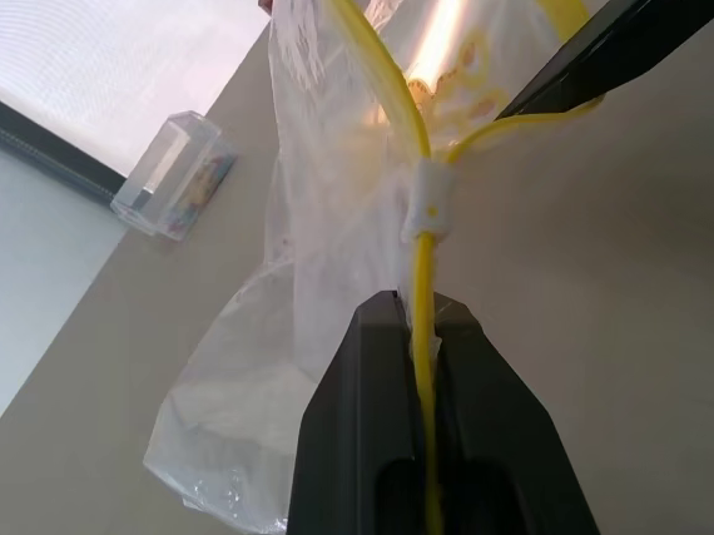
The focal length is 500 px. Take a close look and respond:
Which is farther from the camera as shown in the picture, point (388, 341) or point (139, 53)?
point (139, 53)

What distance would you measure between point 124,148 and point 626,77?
836mm

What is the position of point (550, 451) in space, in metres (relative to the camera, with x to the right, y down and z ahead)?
(0.024, 0.023, 0.061)

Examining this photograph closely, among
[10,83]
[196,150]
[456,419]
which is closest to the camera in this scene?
[456,419]

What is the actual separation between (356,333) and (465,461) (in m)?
0.024

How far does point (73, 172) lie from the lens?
765mm

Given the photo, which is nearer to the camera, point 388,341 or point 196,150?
point 388,341

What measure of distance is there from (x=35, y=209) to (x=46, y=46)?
24.4 centimetres

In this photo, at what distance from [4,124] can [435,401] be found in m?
0.851

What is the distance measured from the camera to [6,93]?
71.6 cm

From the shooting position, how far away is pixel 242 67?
0.677m

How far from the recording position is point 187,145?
0.478m

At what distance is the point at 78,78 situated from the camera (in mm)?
751

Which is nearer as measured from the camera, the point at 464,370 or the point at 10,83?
the point at 464,370

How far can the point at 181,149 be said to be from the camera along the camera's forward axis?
485 millimetres

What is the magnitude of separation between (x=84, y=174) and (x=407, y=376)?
0.839m

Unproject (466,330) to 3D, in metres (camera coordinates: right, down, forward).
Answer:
(0.017, 0.009, 0.076)

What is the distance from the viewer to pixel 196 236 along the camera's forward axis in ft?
1.445

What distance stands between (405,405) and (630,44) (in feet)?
0.323

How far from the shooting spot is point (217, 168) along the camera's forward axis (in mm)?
474

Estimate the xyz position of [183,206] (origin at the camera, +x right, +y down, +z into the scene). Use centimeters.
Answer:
(-16.0, -5.7, 46.5)

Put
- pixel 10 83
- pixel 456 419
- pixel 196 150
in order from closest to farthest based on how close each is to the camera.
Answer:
pixel 456 419 < pixel 196 150 < pixel 10 83

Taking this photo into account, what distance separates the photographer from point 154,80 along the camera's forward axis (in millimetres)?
806
